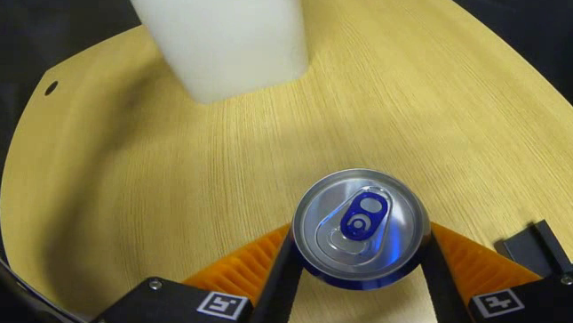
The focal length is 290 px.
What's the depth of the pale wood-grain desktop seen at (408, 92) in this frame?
298 millimeters
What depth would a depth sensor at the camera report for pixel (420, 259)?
121 millimeters
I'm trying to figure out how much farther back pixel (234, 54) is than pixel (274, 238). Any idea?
153 millimeters
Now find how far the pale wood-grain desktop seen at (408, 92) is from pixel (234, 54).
206 millimeters
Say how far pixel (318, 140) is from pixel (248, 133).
81 millimeters
